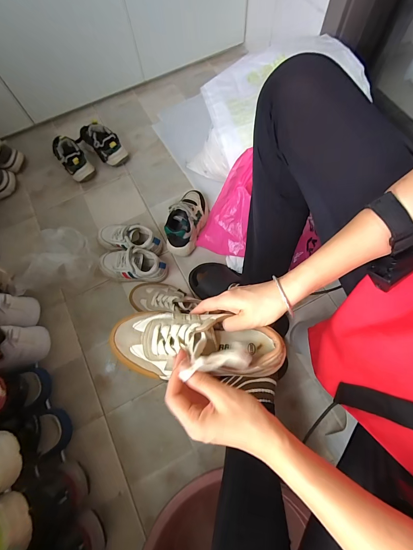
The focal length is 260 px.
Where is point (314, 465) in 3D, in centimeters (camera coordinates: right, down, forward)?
(9.2, 16.3, 22.3)

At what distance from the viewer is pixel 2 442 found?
0.39m

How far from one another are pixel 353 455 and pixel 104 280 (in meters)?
0.62

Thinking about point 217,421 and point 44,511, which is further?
point 44,511

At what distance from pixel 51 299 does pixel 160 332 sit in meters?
0.48

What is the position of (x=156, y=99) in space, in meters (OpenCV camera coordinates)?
(-0.166, -0.579, 0.893)

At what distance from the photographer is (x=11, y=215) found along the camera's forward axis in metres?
0.80

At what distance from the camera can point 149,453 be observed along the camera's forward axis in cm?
55.2

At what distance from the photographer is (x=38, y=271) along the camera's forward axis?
59.4 centimetres

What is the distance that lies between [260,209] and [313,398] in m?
0.42

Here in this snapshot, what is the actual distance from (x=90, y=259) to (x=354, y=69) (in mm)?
726

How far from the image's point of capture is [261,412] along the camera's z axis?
0.812 ft

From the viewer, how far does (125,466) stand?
54.9cm

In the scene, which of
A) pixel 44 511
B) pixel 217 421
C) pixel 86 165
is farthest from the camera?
pixel 86 165

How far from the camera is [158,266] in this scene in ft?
2.13

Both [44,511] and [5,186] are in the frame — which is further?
[5,186]

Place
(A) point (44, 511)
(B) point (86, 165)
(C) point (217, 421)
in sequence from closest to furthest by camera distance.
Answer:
(C) point (217, 421), (A) point (44, 511), (B) point (86, 165)

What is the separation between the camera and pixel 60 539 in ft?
1.37

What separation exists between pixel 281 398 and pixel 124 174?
2.475 feet

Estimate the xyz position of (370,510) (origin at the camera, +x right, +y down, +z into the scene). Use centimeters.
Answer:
(12.7, 18.2, 19.9)

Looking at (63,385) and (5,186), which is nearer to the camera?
(63,385)

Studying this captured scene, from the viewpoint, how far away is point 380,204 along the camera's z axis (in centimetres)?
27.8

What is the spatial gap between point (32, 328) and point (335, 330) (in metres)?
0.62
